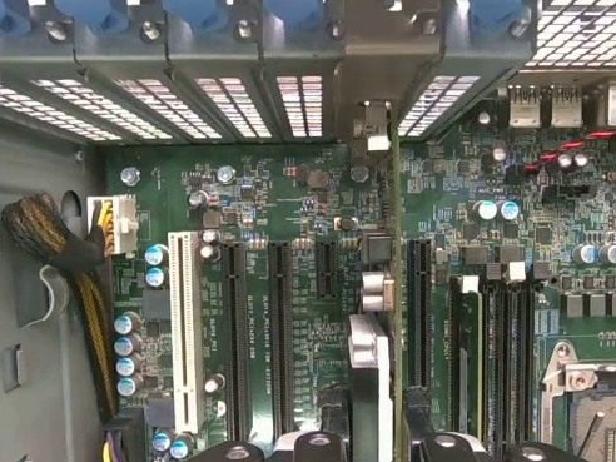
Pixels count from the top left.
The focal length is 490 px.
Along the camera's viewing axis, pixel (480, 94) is 14.2 cm out.
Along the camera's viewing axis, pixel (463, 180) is 21.8 cm out.
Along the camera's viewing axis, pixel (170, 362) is 22.2 cm out.
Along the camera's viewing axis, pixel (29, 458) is 17.2 cm out.
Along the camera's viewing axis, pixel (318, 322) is 22.0 cm out.
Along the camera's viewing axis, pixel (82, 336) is 21.0 cm out.
